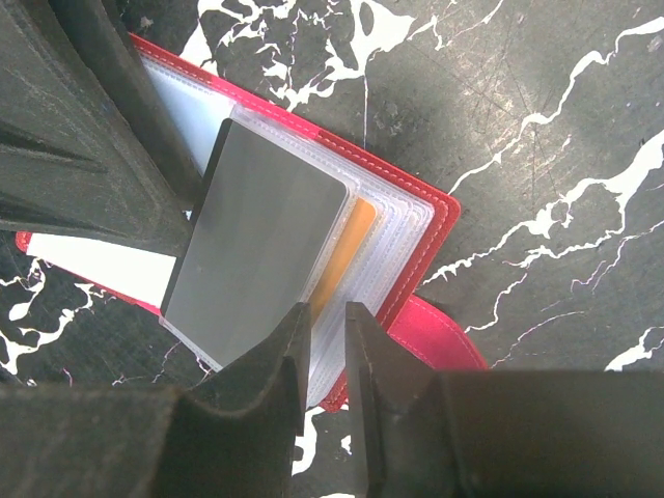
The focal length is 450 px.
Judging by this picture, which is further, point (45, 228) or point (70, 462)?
point (45, 228)

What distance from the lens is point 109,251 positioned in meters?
0.172

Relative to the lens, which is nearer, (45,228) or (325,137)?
(45,228)

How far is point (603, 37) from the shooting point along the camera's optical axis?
14.0 centimetres

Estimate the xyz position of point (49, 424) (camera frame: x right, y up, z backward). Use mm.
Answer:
(-20, -12, -32)

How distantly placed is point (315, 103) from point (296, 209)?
47mm

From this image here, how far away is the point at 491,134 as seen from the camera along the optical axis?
0.508ft

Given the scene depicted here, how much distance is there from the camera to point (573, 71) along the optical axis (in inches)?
5.70

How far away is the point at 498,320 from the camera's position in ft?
0.575

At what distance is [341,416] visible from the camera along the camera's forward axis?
202mm

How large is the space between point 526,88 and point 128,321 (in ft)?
0.620

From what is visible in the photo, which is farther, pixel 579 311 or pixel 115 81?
pixel 579 311

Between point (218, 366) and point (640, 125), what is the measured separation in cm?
16.5

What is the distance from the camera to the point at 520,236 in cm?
16.4

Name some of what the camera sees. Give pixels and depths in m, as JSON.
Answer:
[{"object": "grey card", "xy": [255, 239], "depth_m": 0.144}, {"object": "orange card", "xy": [343, 259], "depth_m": 0.140}]

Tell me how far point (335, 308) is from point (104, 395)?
11.8 cm

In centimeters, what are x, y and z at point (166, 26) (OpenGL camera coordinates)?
(-6.0, 8.0, -16.2)

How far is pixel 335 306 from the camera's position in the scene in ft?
0.487
